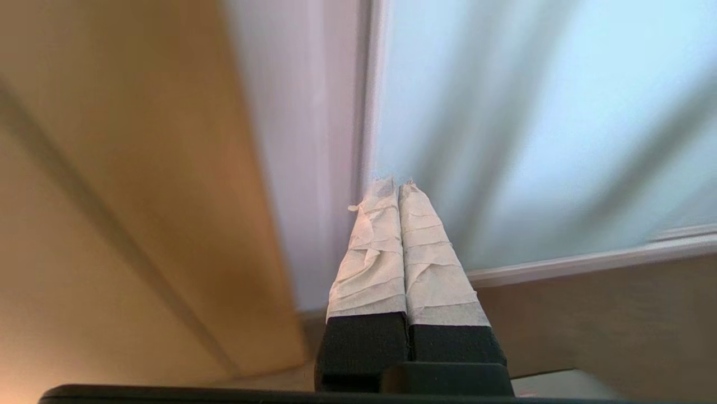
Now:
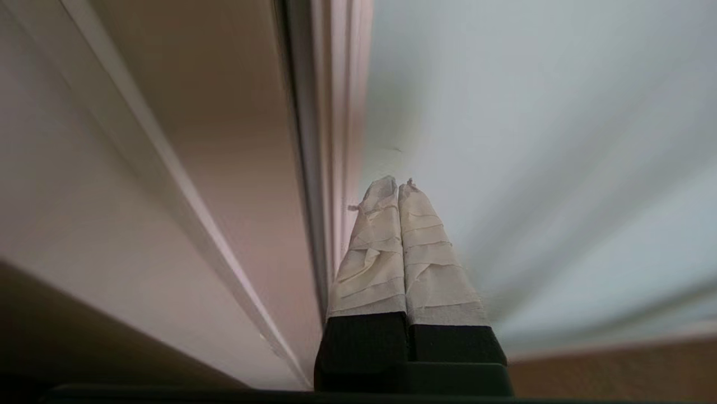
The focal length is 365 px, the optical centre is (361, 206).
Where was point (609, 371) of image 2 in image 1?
[604, 288]
